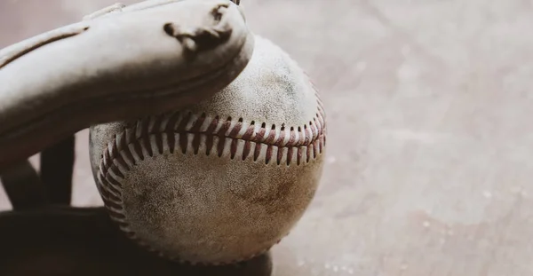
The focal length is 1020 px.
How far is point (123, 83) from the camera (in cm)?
28.2
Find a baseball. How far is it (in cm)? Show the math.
Position in the image: (218, 165)
Opposite edges: (115, 220), (322, 110)
Apparent size = sqrt((322 - 115)**2 + (220 - 110)**2) = 234 px
True size ~ 7.3 cm
Depth = focal length * true size / apparent size = 1020 * 7.3 / 234 = 31.8 cm
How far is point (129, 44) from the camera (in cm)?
28.3
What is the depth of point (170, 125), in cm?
30.6
